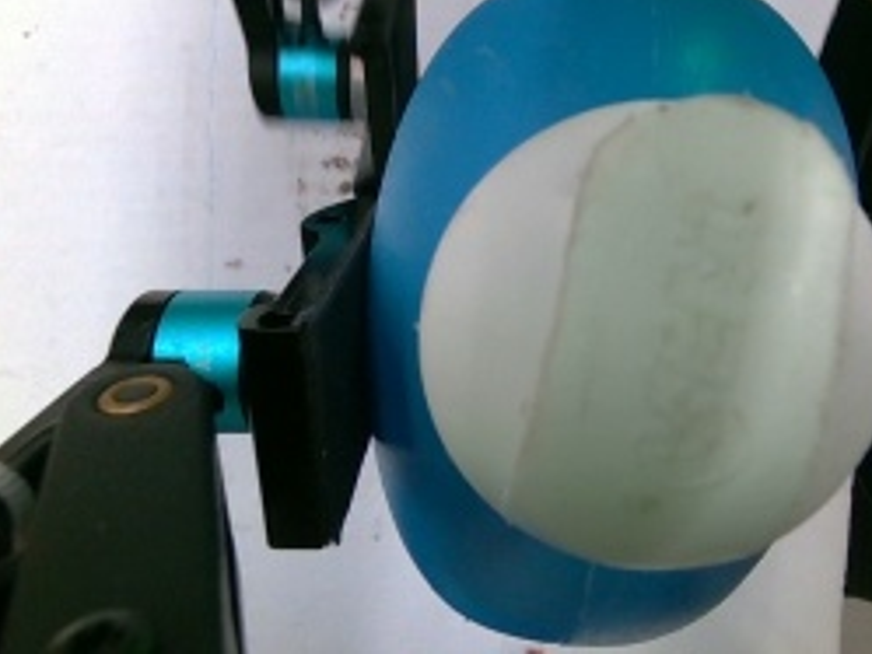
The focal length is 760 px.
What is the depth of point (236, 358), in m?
0.080
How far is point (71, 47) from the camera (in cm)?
32.6
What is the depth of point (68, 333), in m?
0.331
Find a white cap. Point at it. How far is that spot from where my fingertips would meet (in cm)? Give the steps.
Where the fingertips would meet: pixel (590, 284), depth ≈ 11.4 cm
White cap: pixel (653, 330), depth ≈ 6.2 cm
Forward = object depth - fingertip depth = 6.2 - 11.4 = -5.2 cm
Right of the fingertips ≈ 0.1 cm
Down from the fingertips ≈ 0.0 cm
Straight-line distance = √(forward² + right² + down²) = √((-5.2)² + 0.1² + 0.0²) = 5.2 cm
